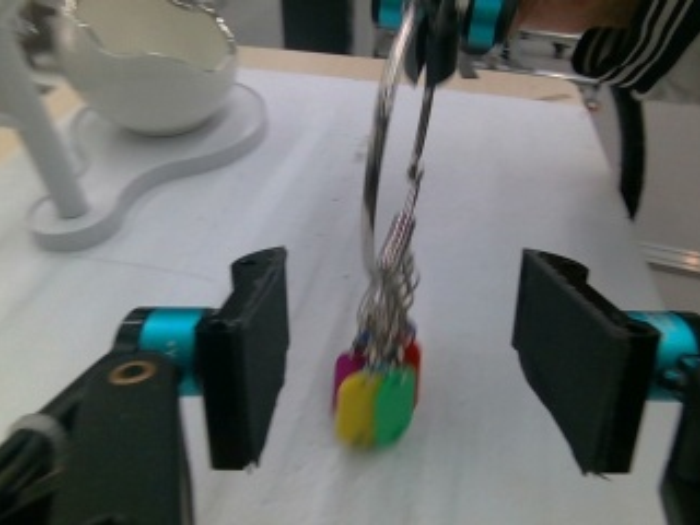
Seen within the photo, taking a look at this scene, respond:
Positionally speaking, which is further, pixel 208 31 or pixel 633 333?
pixel 208 31

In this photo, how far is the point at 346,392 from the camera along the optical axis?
0.209 m

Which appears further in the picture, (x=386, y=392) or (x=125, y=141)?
(x=125, y=141)

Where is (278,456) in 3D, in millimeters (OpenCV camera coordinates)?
(-33, 90, 220)

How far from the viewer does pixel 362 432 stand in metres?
0.217

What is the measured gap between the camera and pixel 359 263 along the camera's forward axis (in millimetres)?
316

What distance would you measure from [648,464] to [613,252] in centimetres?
15.8

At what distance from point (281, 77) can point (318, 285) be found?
0.326 metres

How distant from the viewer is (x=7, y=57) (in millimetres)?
253

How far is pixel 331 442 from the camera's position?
0.225 meters

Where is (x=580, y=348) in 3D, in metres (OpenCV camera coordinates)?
(0.039, 0.015, 0.079)

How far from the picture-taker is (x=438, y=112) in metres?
0.482

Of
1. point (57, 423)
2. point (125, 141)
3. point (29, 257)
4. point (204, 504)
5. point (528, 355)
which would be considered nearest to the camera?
point (57, 423)

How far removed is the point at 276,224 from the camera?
34.5 cm

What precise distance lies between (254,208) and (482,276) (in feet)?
0.564

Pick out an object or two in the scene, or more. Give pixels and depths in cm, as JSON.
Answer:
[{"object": "tags", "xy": [383, 397], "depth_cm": 20.7}]

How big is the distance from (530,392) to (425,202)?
0.563 feet

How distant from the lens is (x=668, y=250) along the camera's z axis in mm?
1232
